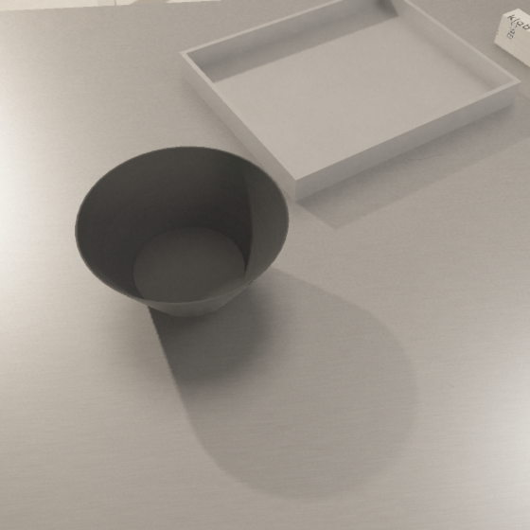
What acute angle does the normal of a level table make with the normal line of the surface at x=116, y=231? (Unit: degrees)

62

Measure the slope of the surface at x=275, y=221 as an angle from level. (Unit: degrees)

62

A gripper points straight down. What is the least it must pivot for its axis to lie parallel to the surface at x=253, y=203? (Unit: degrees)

28

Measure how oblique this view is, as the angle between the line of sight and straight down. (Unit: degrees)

38

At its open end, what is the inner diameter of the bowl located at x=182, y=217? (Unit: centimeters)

12.2

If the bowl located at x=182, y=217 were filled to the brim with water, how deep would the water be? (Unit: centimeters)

4.8

